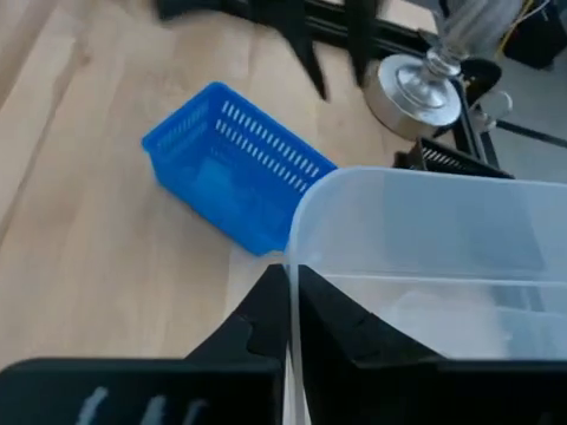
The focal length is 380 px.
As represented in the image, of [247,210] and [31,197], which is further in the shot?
[247,210]

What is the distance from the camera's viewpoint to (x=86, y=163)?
33.9 centimetres

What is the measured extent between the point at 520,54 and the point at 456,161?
266.4 centimetres

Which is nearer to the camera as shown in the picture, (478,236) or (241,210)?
(478,236)

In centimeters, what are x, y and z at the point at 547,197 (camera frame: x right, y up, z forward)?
(10.3, 0.6, 16.0)

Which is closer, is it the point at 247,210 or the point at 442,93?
the point at 247,210

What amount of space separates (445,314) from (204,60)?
39.7 centimetres

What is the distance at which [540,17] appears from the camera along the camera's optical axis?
8.290 ft

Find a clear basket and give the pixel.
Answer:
(449, 285)

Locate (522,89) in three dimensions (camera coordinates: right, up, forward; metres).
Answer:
(1.431, 0.743, 2.429)

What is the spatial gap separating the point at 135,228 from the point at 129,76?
184mm

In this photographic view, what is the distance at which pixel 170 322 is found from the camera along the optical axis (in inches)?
11.89

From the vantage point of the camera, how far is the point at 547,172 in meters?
2.08

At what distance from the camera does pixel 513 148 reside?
2085mm

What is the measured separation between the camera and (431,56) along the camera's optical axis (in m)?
0.48

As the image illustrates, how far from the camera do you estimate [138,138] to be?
37.1 centimetres

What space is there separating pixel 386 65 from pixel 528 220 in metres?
0.40

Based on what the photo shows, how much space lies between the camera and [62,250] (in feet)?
0.97
